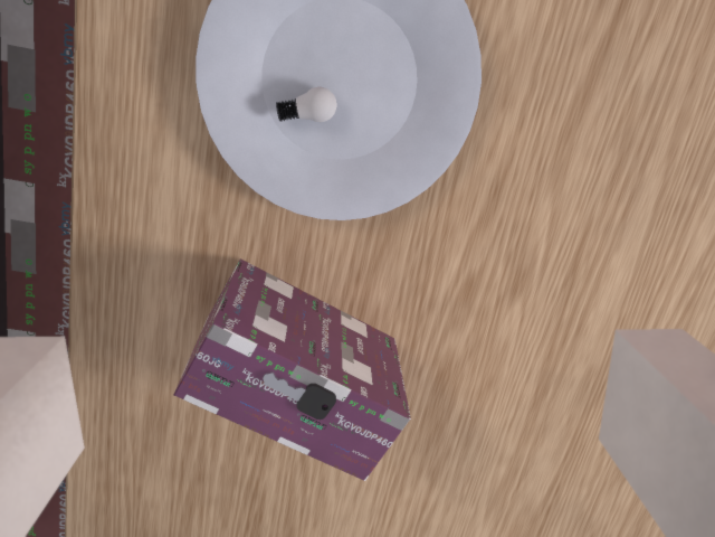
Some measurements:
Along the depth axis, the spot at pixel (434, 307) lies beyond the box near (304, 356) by 9 centimeters.
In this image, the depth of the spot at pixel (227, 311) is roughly 33 centimeters.
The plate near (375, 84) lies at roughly 35 centimeters from the camera.
